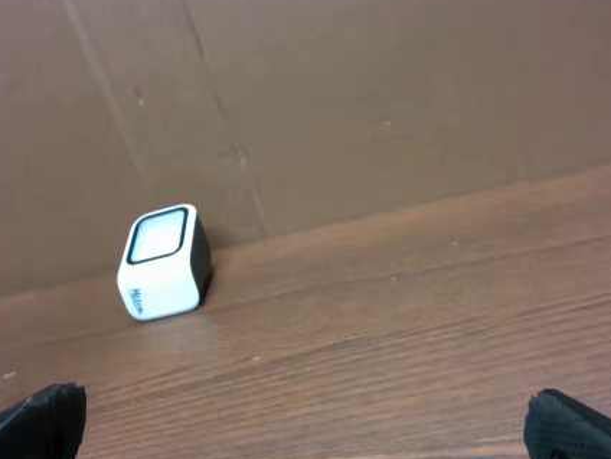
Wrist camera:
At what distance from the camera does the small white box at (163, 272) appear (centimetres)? 52.2
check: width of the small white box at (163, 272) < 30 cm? Yes
